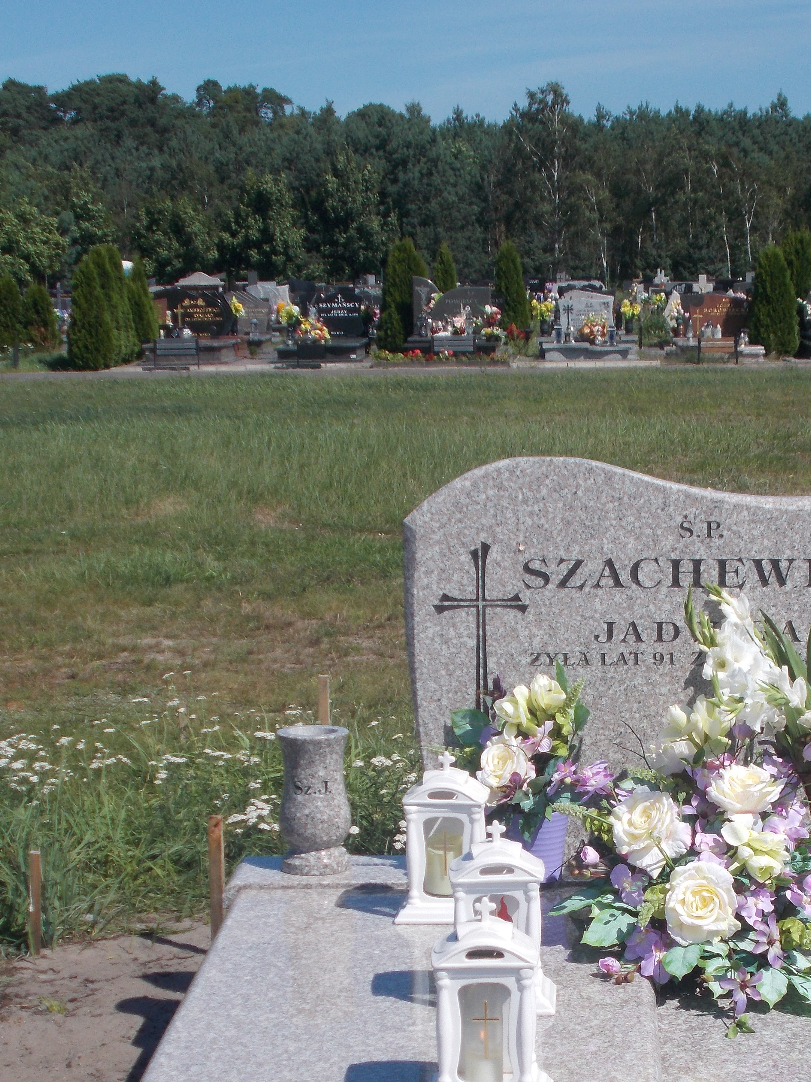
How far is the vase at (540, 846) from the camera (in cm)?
438.2
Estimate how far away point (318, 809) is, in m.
4.35
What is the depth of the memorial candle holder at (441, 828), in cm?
476.0
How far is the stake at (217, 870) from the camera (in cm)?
572.0
